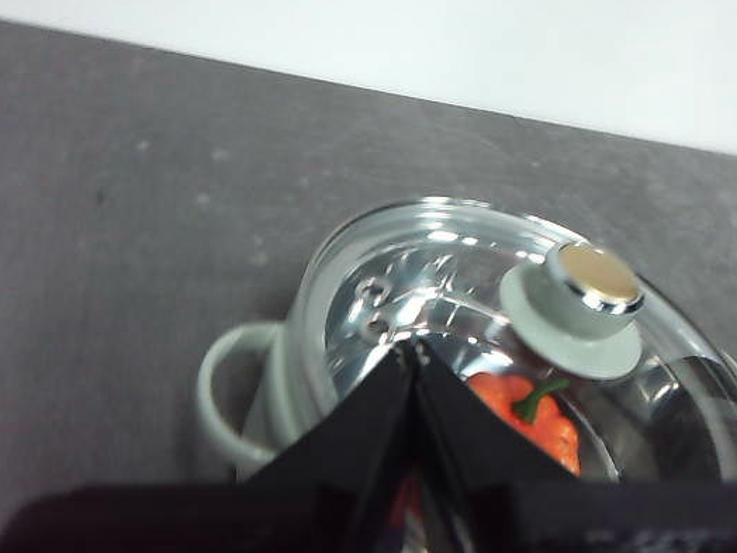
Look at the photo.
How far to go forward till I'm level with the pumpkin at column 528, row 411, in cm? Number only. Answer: 15.4
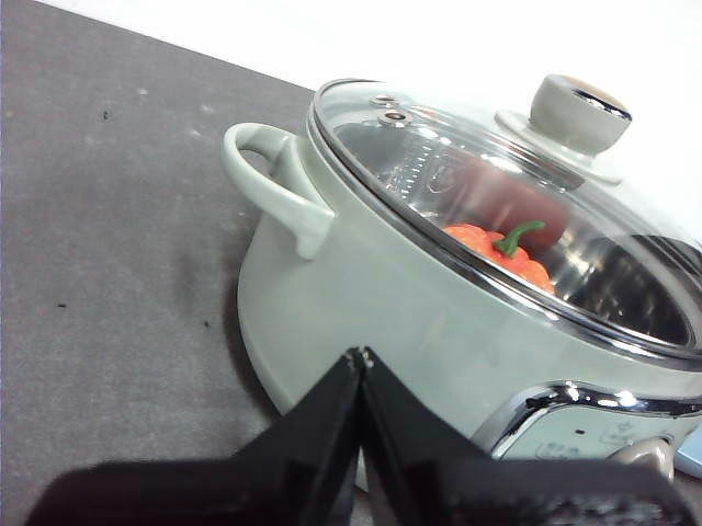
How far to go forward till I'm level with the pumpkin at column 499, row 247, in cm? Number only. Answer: 15.4
